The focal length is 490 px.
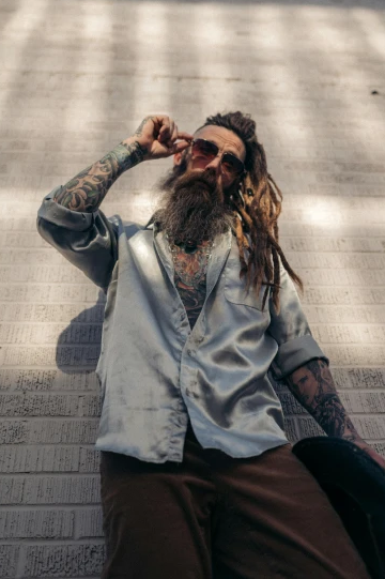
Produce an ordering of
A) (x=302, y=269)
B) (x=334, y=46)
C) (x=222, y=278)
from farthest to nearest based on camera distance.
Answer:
(x=334, y=46) > (x=302, y=269) > (x=222, y=278)

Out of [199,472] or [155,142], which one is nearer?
[199,472]

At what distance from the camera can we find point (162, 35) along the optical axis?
3.13 m

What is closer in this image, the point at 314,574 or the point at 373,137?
the point at 314,574

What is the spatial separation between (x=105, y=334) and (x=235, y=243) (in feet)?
1.78

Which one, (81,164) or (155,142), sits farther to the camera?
(81,164)

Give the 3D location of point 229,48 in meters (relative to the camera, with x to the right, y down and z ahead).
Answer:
(0.24, -1.58, 3.10)

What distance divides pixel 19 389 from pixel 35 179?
3.43ft

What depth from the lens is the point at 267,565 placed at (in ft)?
3.91

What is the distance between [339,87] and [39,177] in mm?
1914

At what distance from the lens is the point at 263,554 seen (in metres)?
1.20

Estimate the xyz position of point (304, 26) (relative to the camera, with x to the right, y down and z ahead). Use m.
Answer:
(0.79, -1.86, 3.33)

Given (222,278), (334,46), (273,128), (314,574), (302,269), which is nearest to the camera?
(314,574)

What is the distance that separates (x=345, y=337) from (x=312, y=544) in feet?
3.05

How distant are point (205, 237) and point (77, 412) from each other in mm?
731

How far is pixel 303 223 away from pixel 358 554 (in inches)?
56.8

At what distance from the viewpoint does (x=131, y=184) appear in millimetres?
2324

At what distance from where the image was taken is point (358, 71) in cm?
306

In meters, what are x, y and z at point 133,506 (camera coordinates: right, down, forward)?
(-0.14, 0.50, 1.18)

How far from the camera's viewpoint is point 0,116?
8.36 feet

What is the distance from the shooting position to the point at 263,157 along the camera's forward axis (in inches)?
79.2

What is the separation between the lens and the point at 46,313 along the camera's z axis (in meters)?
1.89

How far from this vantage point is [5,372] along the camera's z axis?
1738 millimetres
